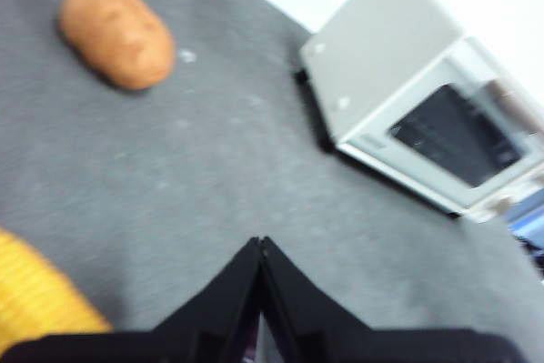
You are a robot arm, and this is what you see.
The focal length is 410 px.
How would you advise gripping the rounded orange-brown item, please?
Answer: Gently, across its narrower width.
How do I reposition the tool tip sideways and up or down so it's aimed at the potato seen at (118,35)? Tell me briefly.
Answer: Roughly 10.2 centimeters left and 5.5 centimeters up.
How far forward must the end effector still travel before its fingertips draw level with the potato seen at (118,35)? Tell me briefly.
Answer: Roughly 20.7 centimeters.
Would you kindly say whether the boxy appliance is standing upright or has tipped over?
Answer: It is standing upright on the grey surface.
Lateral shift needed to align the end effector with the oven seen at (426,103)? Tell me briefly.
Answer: Roughly 18.3 centimeters right for the oven seen at (426,103).
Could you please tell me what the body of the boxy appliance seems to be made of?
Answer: It seems to be made of a hard material such as painted metal or plastic.
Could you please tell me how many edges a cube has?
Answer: A cube has twelve edges.
